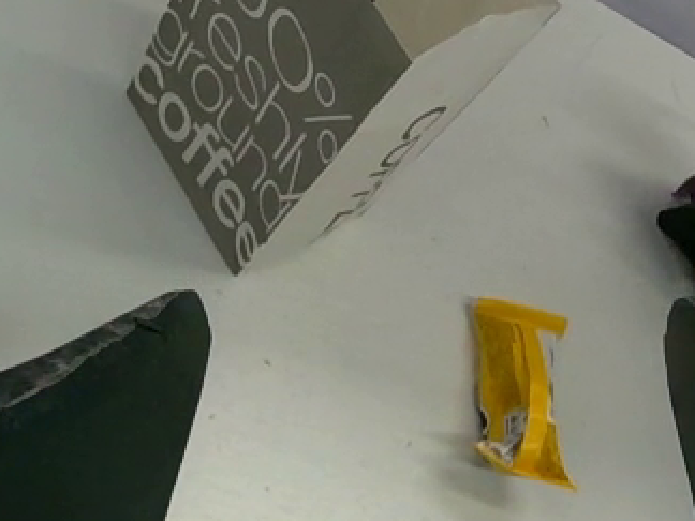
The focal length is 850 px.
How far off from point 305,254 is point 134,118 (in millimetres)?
126

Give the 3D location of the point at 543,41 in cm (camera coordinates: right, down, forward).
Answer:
(16.6, -18.5, 69.0)

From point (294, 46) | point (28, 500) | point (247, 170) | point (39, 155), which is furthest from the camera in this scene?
point (39, 155)

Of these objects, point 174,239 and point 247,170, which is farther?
point 174,239

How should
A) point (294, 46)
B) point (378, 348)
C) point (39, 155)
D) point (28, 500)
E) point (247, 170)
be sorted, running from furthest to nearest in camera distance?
point (378, 348), point (39, 155), point (247, 170), point (294, 46), point (28, 500)

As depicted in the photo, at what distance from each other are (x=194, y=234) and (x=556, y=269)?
0.851 ft

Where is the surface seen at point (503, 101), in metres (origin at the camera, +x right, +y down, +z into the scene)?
(0.121, -0.123, 0.640)

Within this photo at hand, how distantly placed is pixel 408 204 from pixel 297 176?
6.70 inches

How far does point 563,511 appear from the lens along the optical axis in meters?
0.520

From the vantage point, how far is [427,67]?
329 millimetres

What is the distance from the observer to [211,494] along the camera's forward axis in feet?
1.446

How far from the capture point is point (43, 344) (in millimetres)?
437

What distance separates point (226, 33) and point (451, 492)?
28.4cm

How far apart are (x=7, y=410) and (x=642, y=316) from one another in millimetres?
578

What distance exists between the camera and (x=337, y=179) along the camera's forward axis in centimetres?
40.5

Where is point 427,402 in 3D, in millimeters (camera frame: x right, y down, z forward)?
(49, 85, 511)

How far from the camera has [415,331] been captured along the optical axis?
52.7 cm

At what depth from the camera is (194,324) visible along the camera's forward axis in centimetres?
15.5

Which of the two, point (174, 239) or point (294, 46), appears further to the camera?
point (174, 239)

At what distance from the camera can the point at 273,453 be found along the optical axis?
0.462 meters

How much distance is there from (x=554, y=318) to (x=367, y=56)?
0.916 ft

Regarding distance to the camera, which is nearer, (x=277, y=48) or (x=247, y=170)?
(x=277, y=48)

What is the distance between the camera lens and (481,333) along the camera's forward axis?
21.09 inches
